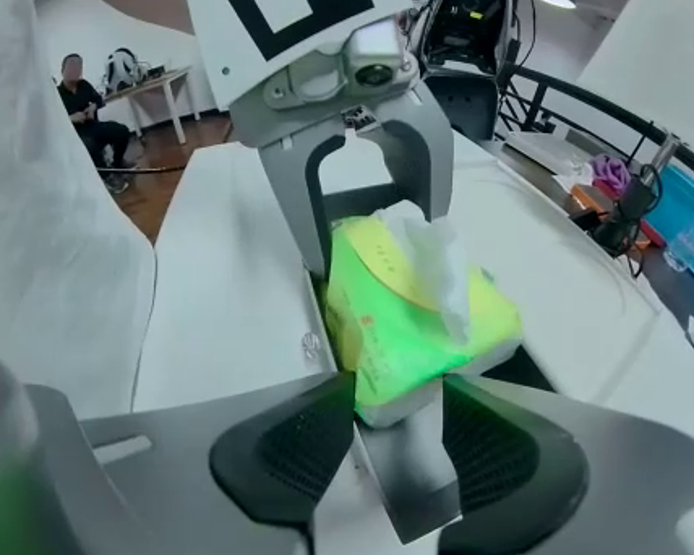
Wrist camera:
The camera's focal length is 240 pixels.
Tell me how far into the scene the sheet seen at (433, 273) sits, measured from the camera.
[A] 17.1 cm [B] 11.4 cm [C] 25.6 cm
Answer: [B]
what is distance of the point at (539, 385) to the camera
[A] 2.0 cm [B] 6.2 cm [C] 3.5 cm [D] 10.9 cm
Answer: [D]
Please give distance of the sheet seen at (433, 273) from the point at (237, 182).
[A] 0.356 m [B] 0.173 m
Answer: [A]
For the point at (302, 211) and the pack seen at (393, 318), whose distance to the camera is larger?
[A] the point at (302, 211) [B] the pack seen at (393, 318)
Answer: [A]
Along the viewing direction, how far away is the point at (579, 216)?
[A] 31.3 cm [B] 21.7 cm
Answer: [B]
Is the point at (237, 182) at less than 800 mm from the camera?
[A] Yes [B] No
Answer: [A]
